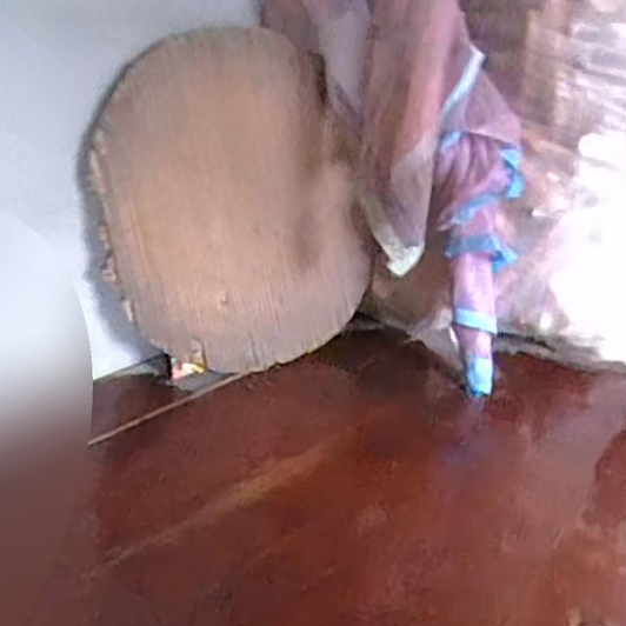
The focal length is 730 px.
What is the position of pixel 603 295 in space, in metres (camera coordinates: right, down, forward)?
(0.409, -0.024, 1.035)

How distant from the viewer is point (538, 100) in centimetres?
103.8

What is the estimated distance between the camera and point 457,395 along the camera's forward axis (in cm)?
94.0

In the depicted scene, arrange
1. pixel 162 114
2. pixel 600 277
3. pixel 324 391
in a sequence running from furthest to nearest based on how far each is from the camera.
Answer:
pixel 600 277 > pixel 324 391 > pixel 162 114

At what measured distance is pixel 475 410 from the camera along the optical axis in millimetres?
943

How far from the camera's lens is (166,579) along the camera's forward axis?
1.863 ft

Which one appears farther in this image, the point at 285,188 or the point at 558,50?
the point at 558,50

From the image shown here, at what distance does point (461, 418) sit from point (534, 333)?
20.6cm

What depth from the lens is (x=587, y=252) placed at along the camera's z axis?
3.289 feet

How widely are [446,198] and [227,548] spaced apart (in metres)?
0.528

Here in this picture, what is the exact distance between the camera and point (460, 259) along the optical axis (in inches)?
36.96

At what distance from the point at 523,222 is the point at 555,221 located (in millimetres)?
43

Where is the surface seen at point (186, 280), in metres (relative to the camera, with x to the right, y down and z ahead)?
(-0.152, -0.039, 0.873)

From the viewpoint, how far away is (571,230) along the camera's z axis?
3.172ft

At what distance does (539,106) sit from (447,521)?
0.579 m

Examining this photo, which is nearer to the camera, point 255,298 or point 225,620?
point 225,620

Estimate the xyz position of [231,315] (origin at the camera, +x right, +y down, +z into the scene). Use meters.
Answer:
(-0.103, 0.004, 0.918)

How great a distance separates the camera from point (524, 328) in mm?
1042

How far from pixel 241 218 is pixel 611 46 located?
683mm

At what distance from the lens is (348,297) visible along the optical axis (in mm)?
1048

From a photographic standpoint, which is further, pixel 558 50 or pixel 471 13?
pixel 558 50

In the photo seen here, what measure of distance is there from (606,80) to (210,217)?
0.658 meters

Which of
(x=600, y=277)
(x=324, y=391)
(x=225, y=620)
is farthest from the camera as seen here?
(x=600, y=277)
